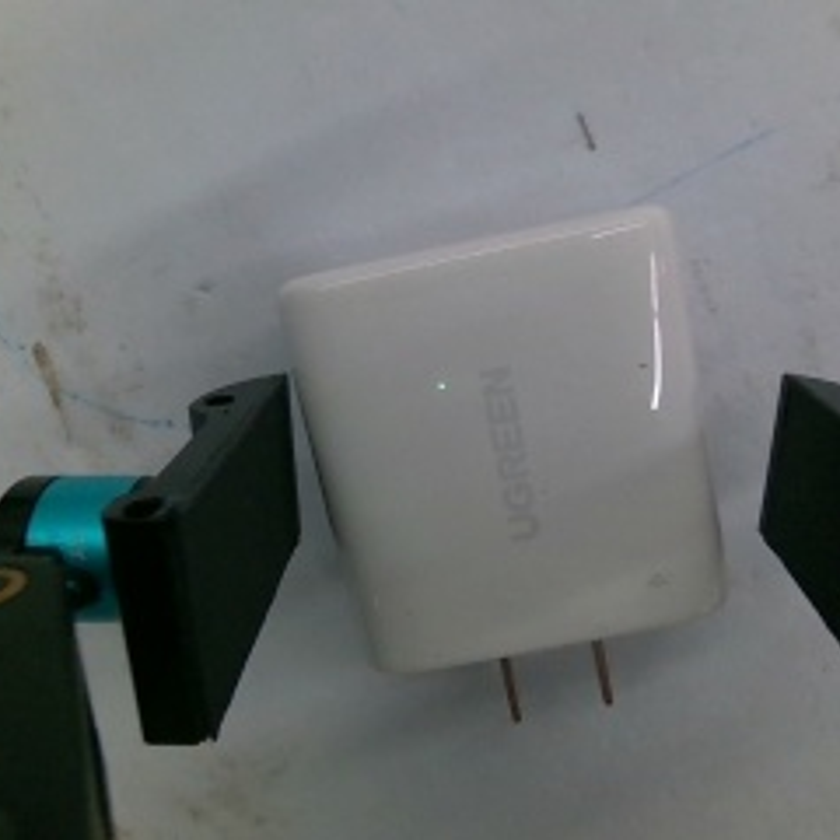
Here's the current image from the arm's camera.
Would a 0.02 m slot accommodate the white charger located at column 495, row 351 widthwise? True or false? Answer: False
